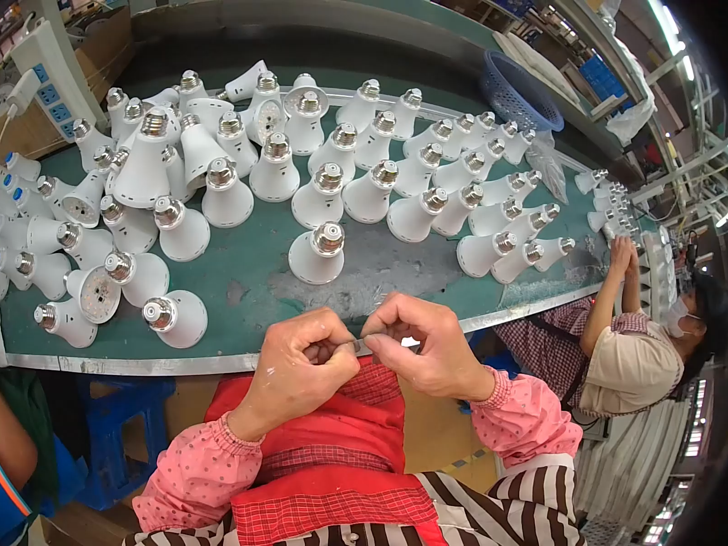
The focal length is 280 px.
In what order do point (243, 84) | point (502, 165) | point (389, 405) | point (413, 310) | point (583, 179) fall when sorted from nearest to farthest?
point (413, 310), point (243, 84), point (389, 405), point (502, 165), point (583, 179)

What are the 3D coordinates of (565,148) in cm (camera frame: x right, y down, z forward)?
(89.8, -53.5, 89.0)

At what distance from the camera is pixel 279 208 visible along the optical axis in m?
0.332

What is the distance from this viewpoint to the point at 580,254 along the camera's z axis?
1.846 feet

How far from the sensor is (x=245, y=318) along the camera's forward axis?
29.0 cm

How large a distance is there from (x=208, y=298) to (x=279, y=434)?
0.712ft

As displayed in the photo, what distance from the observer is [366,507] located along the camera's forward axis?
7.60 inches

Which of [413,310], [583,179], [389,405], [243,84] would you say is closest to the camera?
[413,310]

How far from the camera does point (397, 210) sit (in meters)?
0.366

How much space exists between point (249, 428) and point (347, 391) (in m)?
0.250

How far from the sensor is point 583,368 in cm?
54.7

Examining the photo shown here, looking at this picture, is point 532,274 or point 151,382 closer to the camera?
point 532,274

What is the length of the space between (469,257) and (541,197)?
1.174 ft

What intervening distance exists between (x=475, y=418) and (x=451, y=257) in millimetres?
232

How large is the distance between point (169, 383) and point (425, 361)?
1000 mm

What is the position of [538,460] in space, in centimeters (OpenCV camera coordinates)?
(23.5, 23.7, 24.7)

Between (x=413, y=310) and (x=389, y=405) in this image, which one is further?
(x=389, y=405)

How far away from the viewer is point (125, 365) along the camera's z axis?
21.7cm

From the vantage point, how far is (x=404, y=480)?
0.257m

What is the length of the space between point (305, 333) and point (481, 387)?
0.174 metres

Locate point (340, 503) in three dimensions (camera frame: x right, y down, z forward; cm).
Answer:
(-1.6, 22.0, 19.8)

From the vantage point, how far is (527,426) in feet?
0.769

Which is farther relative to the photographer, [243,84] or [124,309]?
[243,84]
